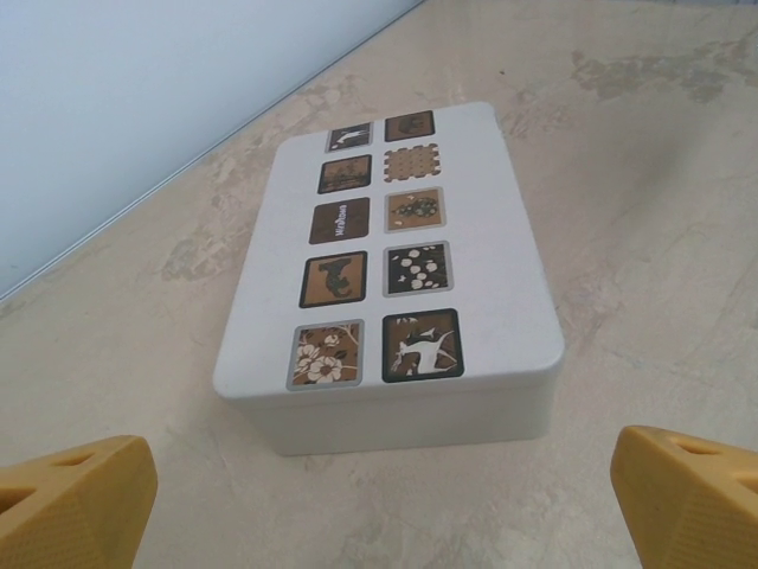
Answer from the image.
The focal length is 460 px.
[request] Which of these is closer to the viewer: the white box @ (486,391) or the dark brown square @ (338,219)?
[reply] The white box.
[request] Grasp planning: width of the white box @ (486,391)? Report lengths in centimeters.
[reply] 17.7 centimeters.
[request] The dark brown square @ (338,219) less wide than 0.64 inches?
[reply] No.
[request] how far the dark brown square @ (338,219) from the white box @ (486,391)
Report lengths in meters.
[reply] 0.147 meters.
